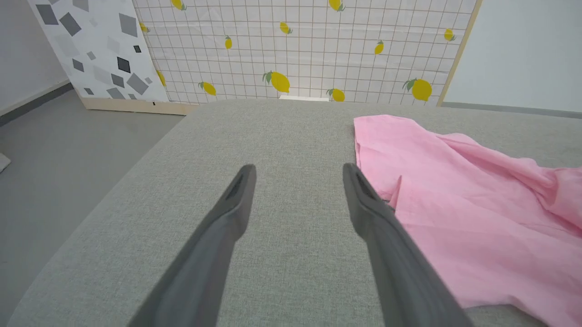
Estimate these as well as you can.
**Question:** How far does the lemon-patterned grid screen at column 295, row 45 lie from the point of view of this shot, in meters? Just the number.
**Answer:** 0.859

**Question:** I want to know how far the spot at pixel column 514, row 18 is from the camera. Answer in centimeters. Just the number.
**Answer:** 83.3

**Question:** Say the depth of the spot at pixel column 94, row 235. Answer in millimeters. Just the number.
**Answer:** 242

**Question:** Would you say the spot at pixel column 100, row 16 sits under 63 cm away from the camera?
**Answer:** no

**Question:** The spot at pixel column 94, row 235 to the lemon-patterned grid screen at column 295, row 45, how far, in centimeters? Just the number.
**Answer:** 84.1

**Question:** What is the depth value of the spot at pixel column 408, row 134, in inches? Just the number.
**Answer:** 12.6

